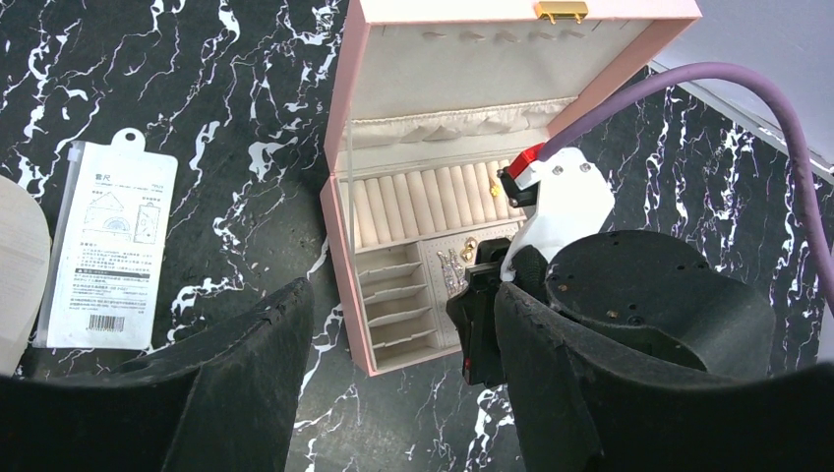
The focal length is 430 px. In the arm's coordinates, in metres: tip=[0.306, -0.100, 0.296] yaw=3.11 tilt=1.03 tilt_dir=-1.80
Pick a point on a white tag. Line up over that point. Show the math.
White tag: at (99, 307)
Where the gripper would land: (313, 291)
Gap right in the image ≈ -0.179 m
Gap up in the image ≈ -0.015 m
Image right, in the arm's axes = (cos(yaw), sin(yaw)) = (cos(3.11), sin(3.11)) = (-1.000, 0.032)
Image up, in the arm's axes = (-sin(yaw), cos(yaw)) = (-0.032, -1.000)
Move = gap right × image right + gap up × image up = -0.179 × (-1.000, 0.032) + (-0.015) × (-0.032, -1.000) = (0.179, 0.009) m
New position = tip + move = (0.306, -0.100) + (0.179, 0.009) = (0.485, -0.091) m
Length of the move = √(0.179² + 0.009²) = 0.179 m
Already lined up (within 0.02 m)? 0.179 ≥ 0.02, so no
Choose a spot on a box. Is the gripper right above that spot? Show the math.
Box: at (470, 76)
Where the gripper would land: (313, 291)
Gap right in the image ≈ 0.086 m
Gap up in the image ≈ 0.153 m
Image right, in the arm's axes = (cos(yaw), sin(yaw)) = (cos(3.11), sin(3.11)) = (-1.000, 0.032)
Image up, in the arm's axes = (-sin(yaw), cos(yaw)) = (-0.032, -1.000)
Move = gap right × image right + gap up × image up = 0.086 × (-1.000, 0.032) + 0.153 × (-0.032, -1.000) = (-0.091, -0.150) m
New position = tip + move = (0.306, -0.100) + (-0.091, -0.150) = (0.215, -0.250) m
Length of the move = √((-0.091)² + (-0.150)²) = 0.175 m
Lined up (within 0.02 m)? 0.175 ≥ 0.02, so no
